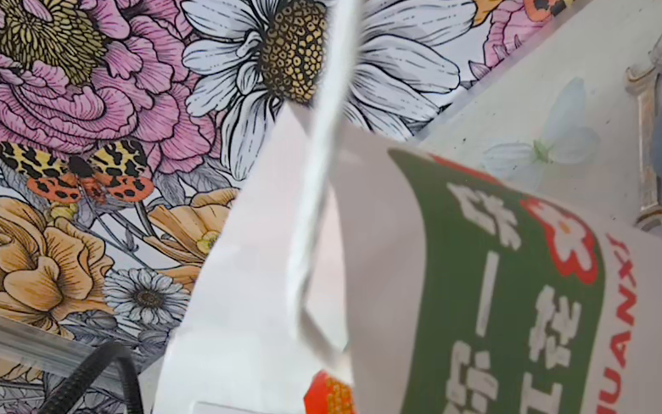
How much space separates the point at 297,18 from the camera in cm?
58.8

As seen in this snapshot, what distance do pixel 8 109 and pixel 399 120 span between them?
39.2cm

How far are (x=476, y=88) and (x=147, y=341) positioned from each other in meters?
0.655

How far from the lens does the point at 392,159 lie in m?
0.113

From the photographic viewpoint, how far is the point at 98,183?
73.8 cm

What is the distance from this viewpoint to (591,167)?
42.1 centimetres

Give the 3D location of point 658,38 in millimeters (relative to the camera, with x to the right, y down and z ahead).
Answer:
(247, -117, 431)

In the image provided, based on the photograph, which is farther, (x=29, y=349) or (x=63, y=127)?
(x=29, y=349)

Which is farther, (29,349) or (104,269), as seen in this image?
(29,349)

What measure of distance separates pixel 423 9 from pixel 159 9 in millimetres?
236

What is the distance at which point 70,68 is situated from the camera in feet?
2.098

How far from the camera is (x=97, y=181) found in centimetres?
73.5

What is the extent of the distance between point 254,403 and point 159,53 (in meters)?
0.461

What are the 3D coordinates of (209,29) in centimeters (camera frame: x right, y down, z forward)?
(-10.4, -14.2, 60.1)

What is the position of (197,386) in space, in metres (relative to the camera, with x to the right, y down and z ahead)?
(-0.050, 0.065, 0.222)

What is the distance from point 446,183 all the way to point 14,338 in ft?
3.158

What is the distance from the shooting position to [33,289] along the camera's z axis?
34.62 inches

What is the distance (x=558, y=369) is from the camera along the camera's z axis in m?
0.106

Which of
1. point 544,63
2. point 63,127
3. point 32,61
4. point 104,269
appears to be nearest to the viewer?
point 544,63

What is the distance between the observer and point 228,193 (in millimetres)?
739

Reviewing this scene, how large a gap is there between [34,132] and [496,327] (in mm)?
682

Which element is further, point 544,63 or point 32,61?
point 32,61

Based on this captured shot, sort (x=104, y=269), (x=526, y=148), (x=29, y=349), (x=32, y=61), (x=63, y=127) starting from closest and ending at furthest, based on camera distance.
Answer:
(x=526, y=148), (x=32, y=61), (x=63, y=127), (x=104, y=269), (x=29, y=349)
